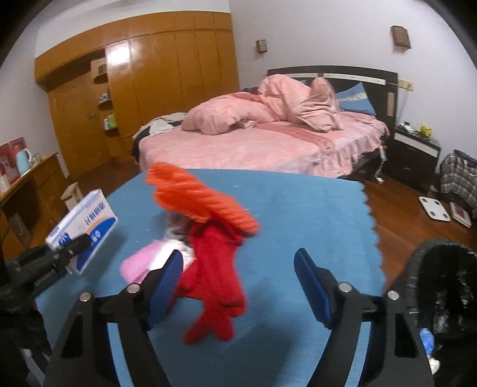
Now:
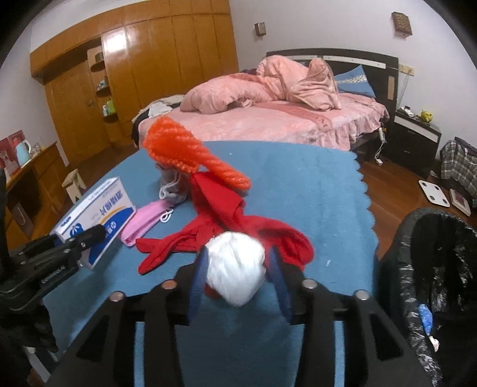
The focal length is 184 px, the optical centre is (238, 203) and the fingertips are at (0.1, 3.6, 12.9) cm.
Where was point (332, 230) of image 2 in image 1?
[341, 274]
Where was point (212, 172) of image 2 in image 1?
[219, 216]
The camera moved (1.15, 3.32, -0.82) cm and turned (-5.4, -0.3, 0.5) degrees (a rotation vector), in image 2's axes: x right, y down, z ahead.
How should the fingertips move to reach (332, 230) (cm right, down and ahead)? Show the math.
In image 1: (341, 274)
Lens distortion: too large to triangulate
Estimated depth ~ 19.3 cm
Right of the camera ~ 10.9 cm
Down from the camera ~ 3.2 cm
Offset = (right, down, depth) - fingertips = (10.9, 3.2, 19.3) - (0.1, 3.6, 12.9) = (10.8, -0.4, 6.4) cm
Is that point where the fingertips would close? no
